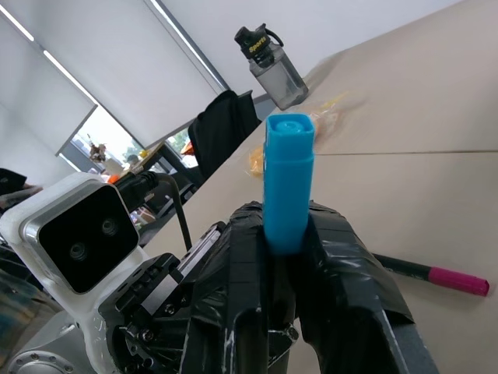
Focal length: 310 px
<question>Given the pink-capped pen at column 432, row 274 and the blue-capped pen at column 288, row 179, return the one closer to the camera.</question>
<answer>The blue-capped pen</answer>
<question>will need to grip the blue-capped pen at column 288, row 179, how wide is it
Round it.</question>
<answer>About 1 centimeter</answer>
